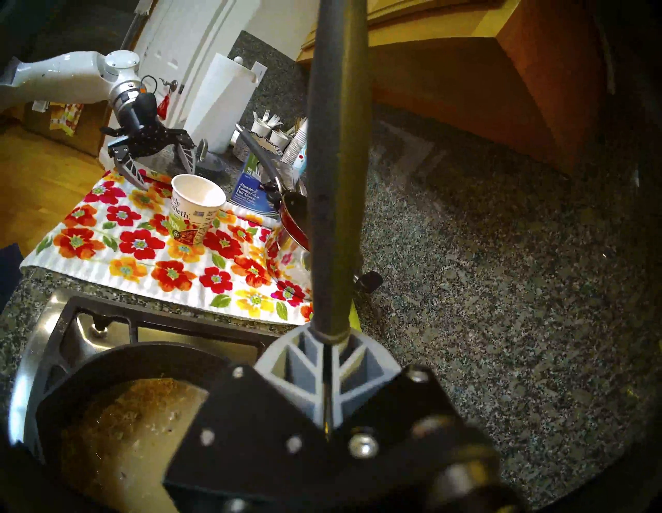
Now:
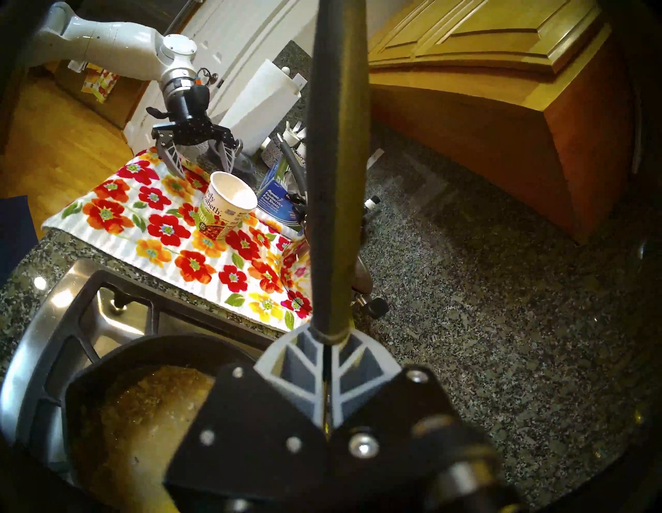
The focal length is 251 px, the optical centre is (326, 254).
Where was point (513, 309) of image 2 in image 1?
[510, 257]
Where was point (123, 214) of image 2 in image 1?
[93, 238]
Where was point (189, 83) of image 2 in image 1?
[136, 94]
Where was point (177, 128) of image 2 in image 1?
[131, 141]
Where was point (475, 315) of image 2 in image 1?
[473, 270]
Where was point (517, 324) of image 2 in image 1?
[517, 272]
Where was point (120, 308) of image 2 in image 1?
[102, 331]
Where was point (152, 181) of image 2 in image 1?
[119, 199]
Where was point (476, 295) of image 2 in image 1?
[470, 250]
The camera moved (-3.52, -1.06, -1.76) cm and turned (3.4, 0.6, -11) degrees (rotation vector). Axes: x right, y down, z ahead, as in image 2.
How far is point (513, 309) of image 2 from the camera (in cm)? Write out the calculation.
In image 1: (510, 257)
Lens distortion: too large to triangulate
Depth by eye ≈ 40.2 cm
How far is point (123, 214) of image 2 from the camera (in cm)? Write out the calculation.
In image 1: (93, 238)
Lens distortion: too large to triangulate
Depth by eye ≈ 33.0 cm
